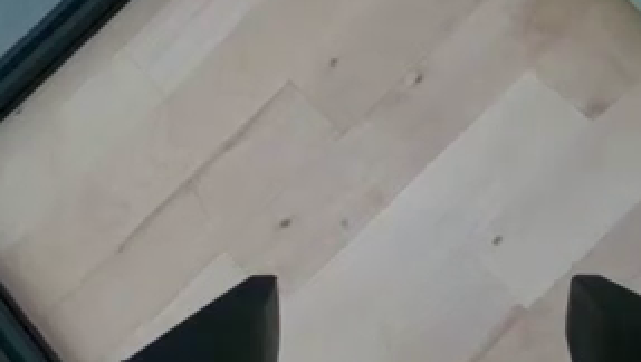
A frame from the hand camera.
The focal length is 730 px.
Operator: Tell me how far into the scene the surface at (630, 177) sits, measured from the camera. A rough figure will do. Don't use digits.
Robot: three hundred seventy-seven millimetres
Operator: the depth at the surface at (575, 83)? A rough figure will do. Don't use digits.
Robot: three hundred ninety-three millimetres
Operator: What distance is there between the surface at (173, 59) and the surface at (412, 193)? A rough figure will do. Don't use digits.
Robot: one hundred sixty-seven millimetres
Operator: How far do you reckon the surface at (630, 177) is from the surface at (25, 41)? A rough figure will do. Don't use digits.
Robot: three hundred fifty-eight millimetres
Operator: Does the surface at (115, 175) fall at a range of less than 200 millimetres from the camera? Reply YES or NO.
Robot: NO
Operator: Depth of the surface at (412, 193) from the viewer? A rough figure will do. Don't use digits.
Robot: three hundred ninety-eight millimetres
